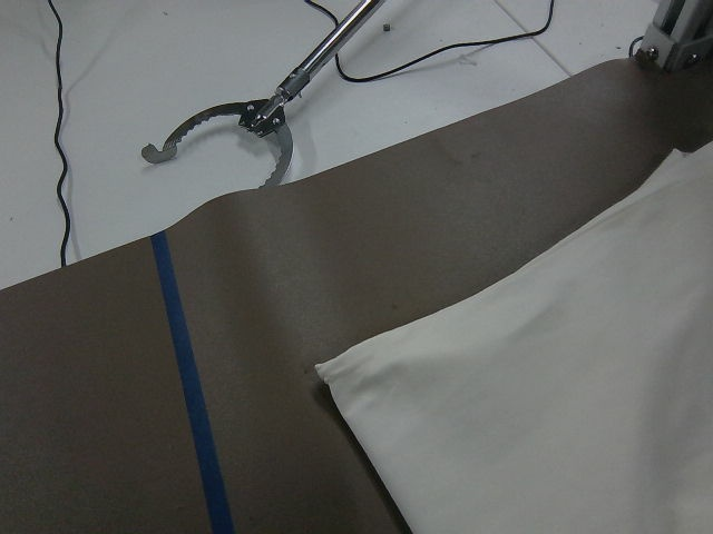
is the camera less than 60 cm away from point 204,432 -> Yes.
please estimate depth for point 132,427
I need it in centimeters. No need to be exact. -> 28 cm.
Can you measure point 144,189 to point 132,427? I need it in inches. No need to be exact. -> 12 in.
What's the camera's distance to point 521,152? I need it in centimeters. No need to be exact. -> 35 cm.
